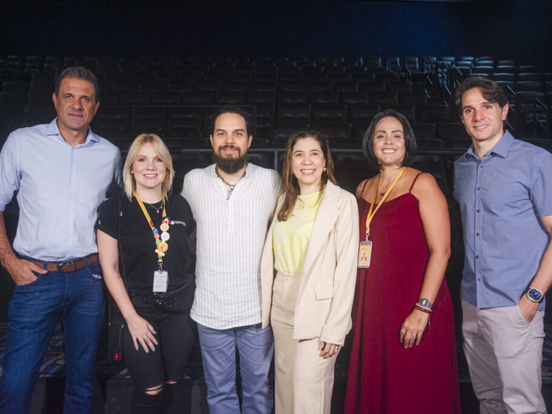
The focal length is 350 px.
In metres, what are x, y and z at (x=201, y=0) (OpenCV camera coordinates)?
(-2.10, -5.83, 9.95)

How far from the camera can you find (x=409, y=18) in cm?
1002

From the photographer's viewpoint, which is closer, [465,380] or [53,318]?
[53,318]

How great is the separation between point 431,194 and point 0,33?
41.7ft

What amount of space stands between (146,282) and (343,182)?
2.15 meters

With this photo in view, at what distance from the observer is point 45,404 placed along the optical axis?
188 centimetres

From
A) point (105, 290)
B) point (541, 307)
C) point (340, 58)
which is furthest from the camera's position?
point (340, 58)

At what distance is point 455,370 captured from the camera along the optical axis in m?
1.49

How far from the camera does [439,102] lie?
6082 millimetres

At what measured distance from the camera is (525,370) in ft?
4.50

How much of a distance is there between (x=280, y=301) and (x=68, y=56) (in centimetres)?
1085

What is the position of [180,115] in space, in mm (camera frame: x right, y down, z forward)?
(-1436, -1384, 5331)

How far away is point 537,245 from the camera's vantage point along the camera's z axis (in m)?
1.41

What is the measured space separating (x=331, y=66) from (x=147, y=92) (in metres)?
4.48

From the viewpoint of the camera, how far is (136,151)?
5.06 feet

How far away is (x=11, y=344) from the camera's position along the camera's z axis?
153 cm

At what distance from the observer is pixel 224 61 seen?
917 centimetres

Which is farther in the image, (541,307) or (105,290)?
(105,290)

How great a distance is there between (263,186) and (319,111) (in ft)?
12.2

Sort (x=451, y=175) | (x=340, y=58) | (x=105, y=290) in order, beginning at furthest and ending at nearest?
(x=340, y=58)
(x=451, y=175)
(x=105, y=290)

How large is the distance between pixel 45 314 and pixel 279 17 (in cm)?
1037

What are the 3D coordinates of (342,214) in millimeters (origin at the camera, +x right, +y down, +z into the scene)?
(269, 32, 1413)

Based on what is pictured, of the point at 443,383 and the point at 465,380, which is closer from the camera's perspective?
the point at 443,383
